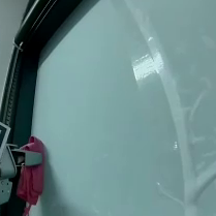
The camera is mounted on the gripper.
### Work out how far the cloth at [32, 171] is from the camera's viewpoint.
Roughly 277 millimetres

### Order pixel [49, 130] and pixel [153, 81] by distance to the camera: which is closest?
Pixel [153, 81]

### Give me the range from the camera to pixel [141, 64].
Roughly 243 millimetres

